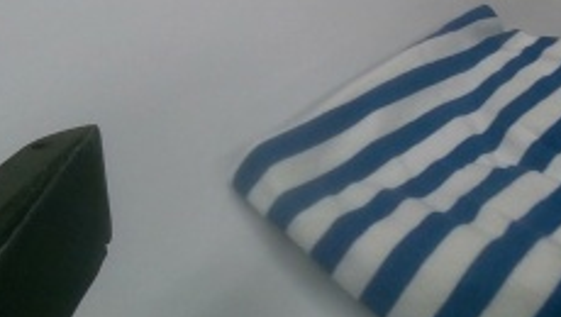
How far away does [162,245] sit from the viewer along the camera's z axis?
0.540ft

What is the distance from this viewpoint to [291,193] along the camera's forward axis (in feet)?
0.560

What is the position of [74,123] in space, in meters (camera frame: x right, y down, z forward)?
(-0.073, -0.013, 0.188)

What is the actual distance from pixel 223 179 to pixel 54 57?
3.41 inches

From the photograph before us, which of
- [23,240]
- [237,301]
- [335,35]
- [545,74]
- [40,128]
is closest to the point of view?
[23,240]

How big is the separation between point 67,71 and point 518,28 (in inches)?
8.46

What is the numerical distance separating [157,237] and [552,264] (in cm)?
11.5

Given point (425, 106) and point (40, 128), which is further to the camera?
point (425, 106)

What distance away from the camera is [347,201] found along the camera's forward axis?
17.2 centimetres

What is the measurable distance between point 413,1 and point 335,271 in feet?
0.539

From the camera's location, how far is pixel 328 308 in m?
0.159

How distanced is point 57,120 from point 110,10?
0.065m

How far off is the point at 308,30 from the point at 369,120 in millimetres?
63

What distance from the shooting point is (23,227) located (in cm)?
6.9

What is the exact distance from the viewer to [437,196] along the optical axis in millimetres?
175

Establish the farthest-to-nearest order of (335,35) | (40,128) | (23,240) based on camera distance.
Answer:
1. (335,35)
2. (40,128)
3. (23,240)

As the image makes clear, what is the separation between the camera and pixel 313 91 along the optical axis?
215mm

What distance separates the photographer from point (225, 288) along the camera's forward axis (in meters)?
0.159

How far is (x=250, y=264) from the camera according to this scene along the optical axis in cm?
16.4

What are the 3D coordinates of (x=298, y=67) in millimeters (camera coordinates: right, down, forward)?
(8, -39, 223)

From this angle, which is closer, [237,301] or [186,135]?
[237,301]

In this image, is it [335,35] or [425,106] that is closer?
[425,106]

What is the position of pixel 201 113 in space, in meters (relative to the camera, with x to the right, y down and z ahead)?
(-0.030, -0.017, 0.199)
